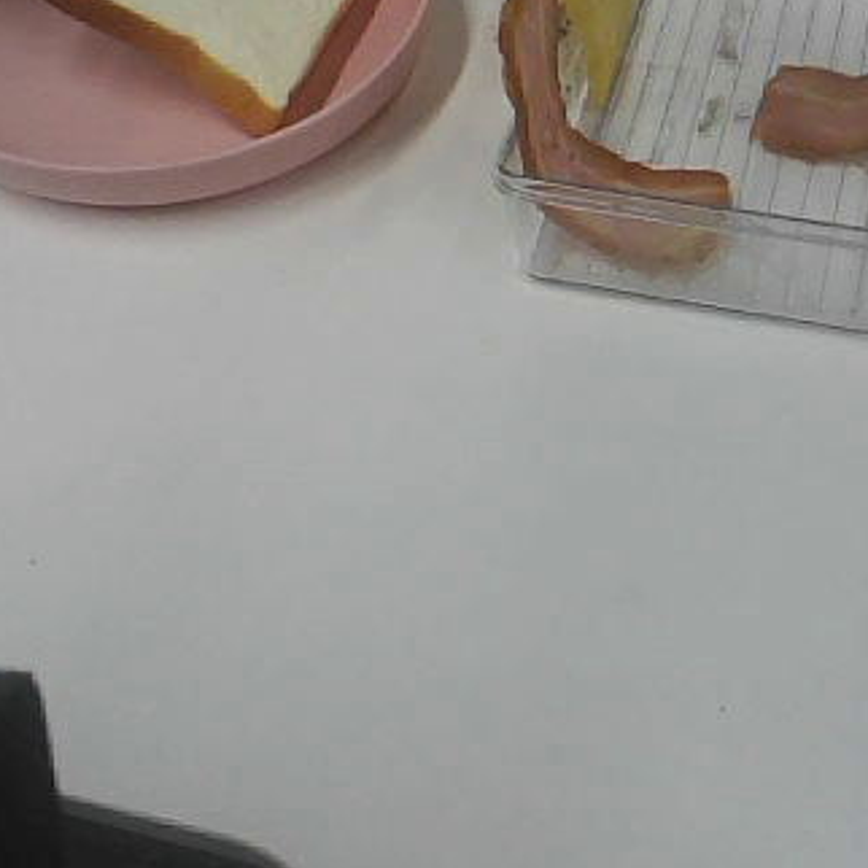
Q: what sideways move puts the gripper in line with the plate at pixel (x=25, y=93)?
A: left 0.180 m
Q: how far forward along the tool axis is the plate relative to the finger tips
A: 0.401 m
